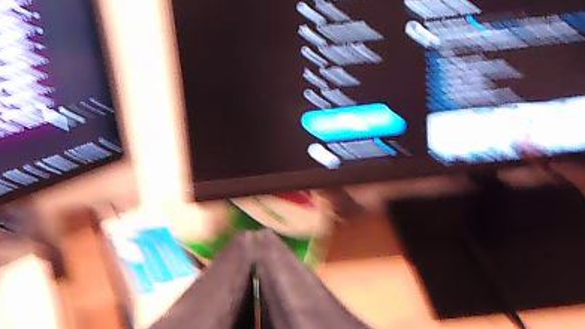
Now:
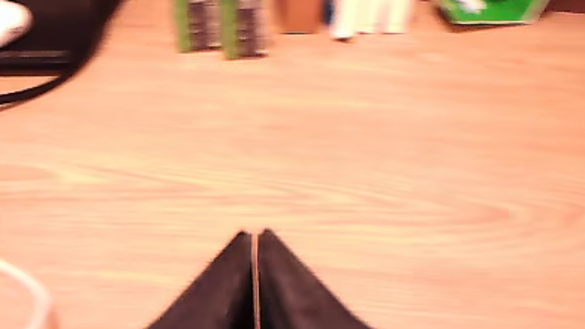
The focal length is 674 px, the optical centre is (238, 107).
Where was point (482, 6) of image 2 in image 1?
hidden
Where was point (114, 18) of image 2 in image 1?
out of view
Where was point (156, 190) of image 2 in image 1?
out of view
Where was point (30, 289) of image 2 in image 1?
out of view
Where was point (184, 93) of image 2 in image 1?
out of view
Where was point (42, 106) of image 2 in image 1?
out of view
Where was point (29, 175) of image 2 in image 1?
out of view
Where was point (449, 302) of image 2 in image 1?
out of view
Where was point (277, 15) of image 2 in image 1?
out of view
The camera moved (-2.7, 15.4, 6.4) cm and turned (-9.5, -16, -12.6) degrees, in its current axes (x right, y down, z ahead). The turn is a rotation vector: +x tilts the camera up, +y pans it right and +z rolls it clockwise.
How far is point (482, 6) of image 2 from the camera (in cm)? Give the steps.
Same point in image 1: hidden, so can't triangulate
Depth ≈ 51.4 cm
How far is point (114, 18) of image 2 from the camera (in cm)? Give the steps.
Same point in image 1: out of view, so can't triangulate
Depth ≈ 54.7 cm
